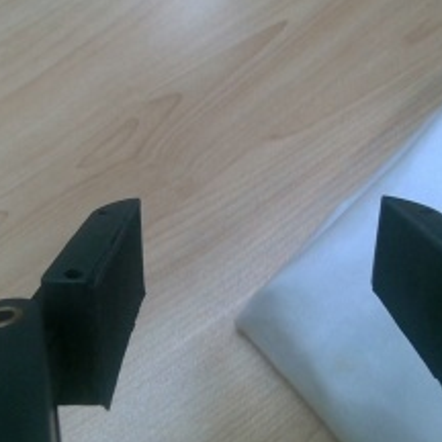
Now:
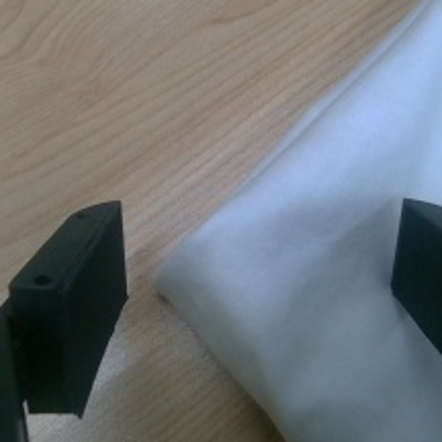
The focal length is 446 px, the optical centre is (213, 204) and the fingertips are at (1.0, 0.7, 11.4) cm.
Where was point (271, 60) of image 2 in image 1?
[312, 166]
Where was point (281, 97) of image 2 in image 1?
[321, 193]
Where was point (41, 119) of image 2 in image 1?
[153, 206]
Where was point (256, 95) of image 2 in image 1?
[303, 191]
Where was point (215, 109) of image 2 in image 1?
[274, 201]
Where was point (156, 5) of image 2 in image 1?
[231, 125]
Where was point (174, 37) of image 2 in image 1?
[244, 149]
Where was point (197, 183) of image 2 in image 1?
[263, 253]
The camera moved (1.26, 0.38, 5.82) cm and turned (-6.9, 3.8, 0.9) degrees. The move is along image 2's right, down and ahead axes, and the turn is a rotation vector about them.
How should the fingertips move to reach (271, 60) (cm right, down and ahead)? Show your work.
Match in image 1: (312, 166)
Lens distortion: small
Corrected for the turn = (312, 166) rotated by (6.9, -3.8, -0.9) degrees = (282, 111)
Disparity in y = 111 - 60 = 51 px
Pixels from centre = 111 - 204 = -93 px
Depth = (focal length · move down - pixels from centre · move ahead) / disparity = (446 · 0.38 - (-93) · 5.82) / 51 = (169.48 - (-541.26)) / 51 = 710.74 / 51 = 13.9 cm
Right of the camera = (x - centre x) · depth / focal length = (271 - 213) · 13.9 / 446 = 1.8 cm
Down from the camera = (y - centre y) · depth / focal length = (60 - 204) · 13.9 / 446 = -4.5 cm
Offset = (right, down, depth) - fingertips = (1.8, -4.5, 13.9) - (1.0, 0.7, 11.4) = (0.8, -5.2, 2.5) cm
Between the fingers? no
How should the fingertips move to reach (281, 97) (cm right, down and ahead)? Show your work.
Match in image 1: (321, 193)
Lens distortion: small
Corrected for the turn = (321, 193) rotated by (6.9, -3.8, -0.9) degrees = (290, 138)
Disparity in y = 138 - 97 = 41 px
Pixels from centre = 138 - 204 = -66 px
Depth = (focal length · move down - pixels from centre · move ahead) / disparity = (446 · 0.38 - (-66) · 5.82) / 41 = (169.48 - (-384.12)) / 41 = 553.6 / 41 = 13.5 cm
Right of the camera = (x - centre x) · depth / focal length = (281 - 213) · 13.5 / 446 = 2.1 cm
Down from the camera = (y - centre y) · depth / focal length = (97 - 204) · 13.5 / 446 = -3.2 cm
Offset = (right, down, depth) - fingertips = (2.1, -3.2, 13.5) - (1.0, 0.7, 11.4) = (1.1, -3.9, 2.1) cm
Between the fingers? no
